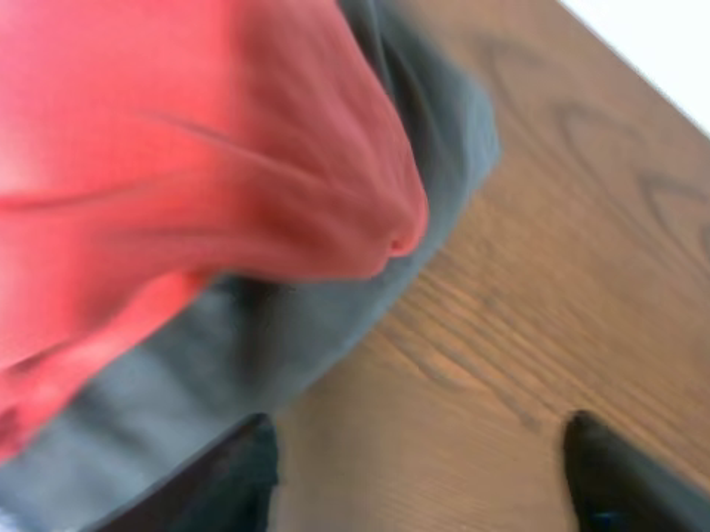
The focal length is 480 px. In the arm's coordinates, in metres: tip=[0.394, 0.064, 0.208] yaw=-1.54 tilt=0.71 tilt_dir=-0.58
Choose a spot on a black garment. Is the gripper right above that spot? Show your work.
Black garment: at (262, 334)
Where the gripper would land: (290, 370)
Error right in the image ≈ -0.014 m
Error up in the image ≈ 0.015 m
Image right, in the arm's axes = (cos(yaw), sin(yaw)) = (cos(-1.54), sin(-1.54)) = (0.031, -1.000)
Image up, in the arm's axes = (-sin(yaw), cos(yaw)) = (1.000, 0.031)
Move = error right × image right + error up × image up = -0.014 × (0.031, -1.000) + 0.015 × (1.000, 0.031) = (0.015, 0.014) m
Goal = tip + move = (0.394, 0.064) + (0.015, 0.014) = (0.409, 0.078) m
Length of the move = √(0.015² + 0.014²) = 0.021 m
Lined up (within 0.02 m)? 0.021 ≥ 0.02, so no
